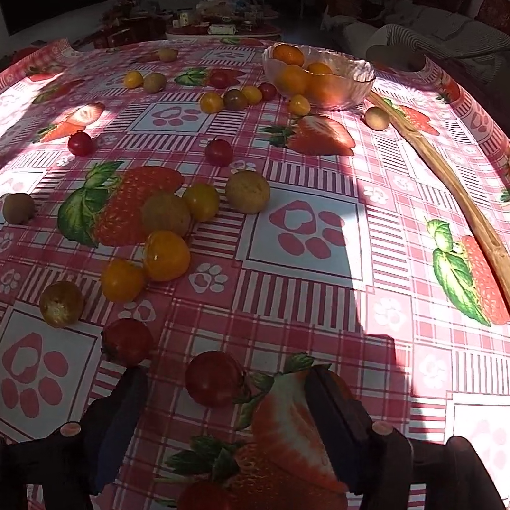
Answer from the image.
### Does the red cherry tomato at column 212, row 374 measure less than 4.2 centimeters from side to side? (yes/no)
Yes.

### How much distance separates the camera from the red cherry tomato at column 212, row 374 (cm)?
10.8

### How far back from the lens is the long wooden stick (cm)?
19.4

